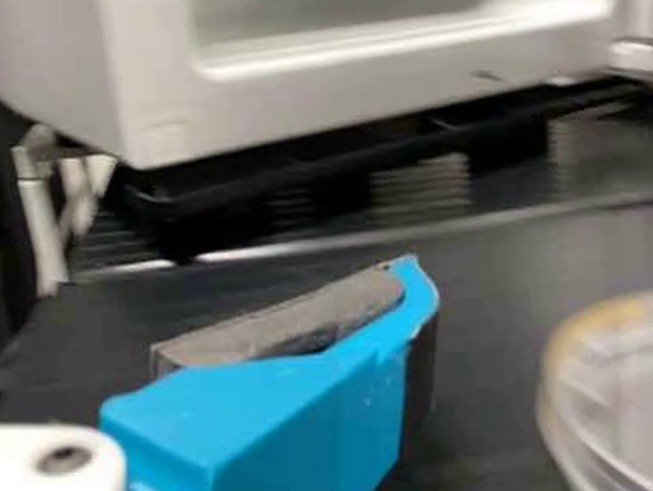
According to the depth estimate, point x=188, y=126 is thirty-one centimetres from the camera.
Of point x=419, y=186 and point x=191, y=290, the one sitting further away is point x=419, y=186.
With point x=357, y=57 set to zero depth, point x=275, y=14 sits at thirty centimetres.
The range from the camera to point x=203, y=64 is thirty-one centimetres.
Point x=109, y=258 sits thirty-two centimetres from the camera.
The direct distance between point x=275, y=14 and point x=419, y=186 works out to thirty-three centimetres.
